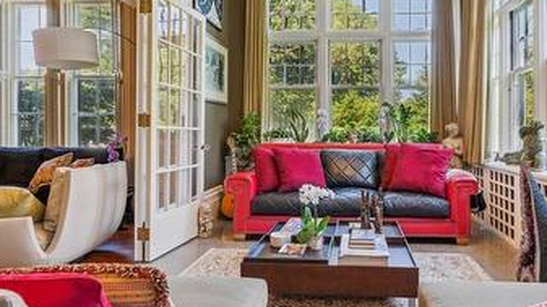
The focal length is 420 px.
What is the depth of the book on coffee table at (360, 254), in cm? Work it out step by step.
Opposite edges: (338, 252), (389, 253)
True size ~ 31.3 cm
Size in pixels = sqrt((389 - 338)**2 + (253 - 252)**2) = 51 px
Distance from the camera = focal length * true size / size in pixels = 420 * 31.3 / 51 = 257.8 cm
